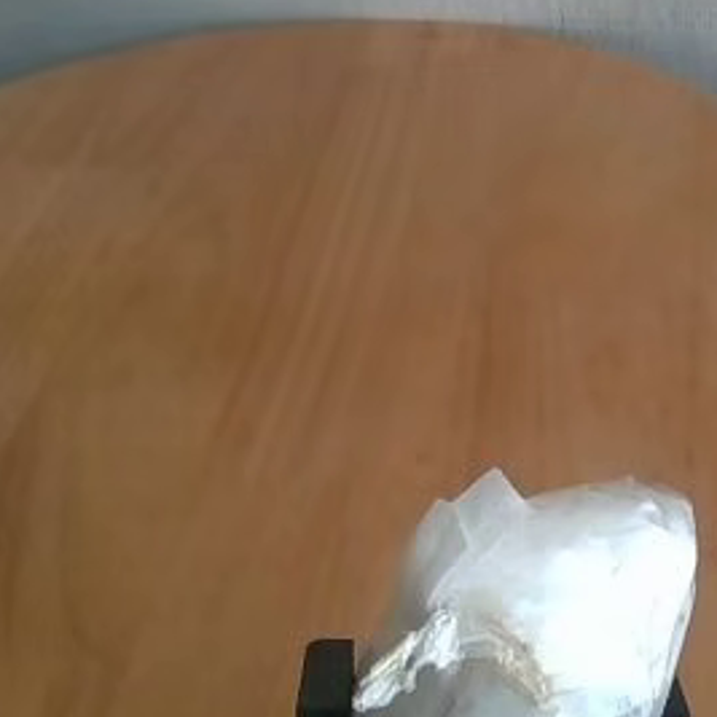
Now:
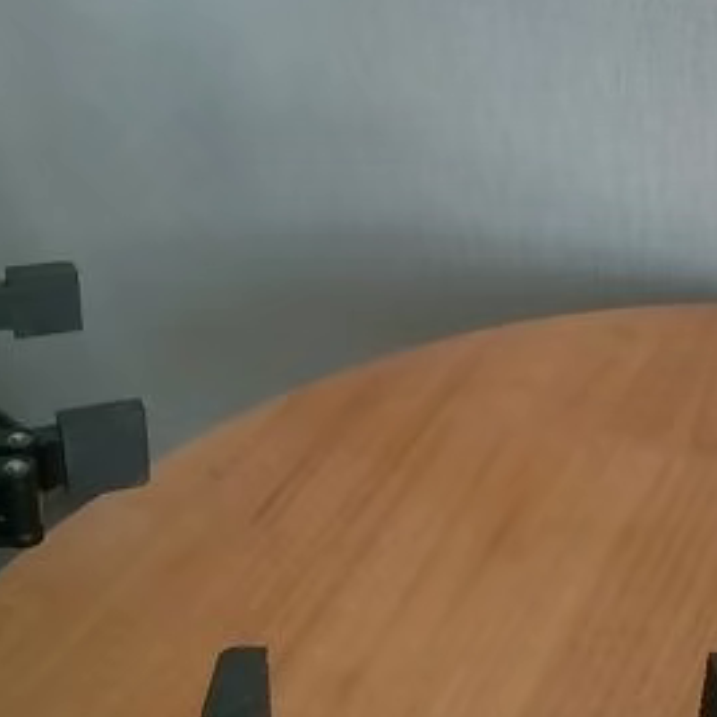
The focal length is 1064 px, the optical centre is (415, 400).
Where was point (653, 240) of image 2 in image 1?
[80, 9]
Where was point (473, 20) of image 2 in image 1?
out of view
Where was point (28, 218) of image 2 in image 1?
out of view
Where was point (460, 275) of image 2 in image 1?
out of view
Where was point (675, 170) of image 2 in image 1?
out of view
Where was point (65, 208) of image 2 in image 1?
out of view
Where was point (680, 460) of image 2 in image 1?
[80, 174]
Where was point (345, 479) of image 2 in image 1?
out of view
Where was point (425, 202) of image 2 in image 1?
out of view
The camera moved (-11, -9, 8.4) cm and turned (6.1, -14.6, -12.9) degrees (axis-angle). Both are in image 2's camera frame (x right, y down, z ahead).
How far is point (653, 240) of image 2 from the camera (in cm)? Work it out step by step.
Match in image 1: (80, 9)
Lens distortion: small
Corrected for the turn = (80, 9) rotated by (-6.1, 14.6, 12.9) degrees = (441, 114)
Shift in x = 441 − 653 = -212 px
Pixels from centre = 441 − 415 = 26 px
Depth = (focal length × move right − pixels from centre × move ahead) / shift = (1064 × (-11) − 26 × 8.4) / (-212) = (-11704 − 218.4) / (-212) = -11922.4 / (-212) = 56.2 cm
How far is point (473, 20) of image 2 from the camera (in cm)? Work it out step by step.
Match in image 1: out of view, so can't triangulate
Depth by eye ≈ 55.7 cm
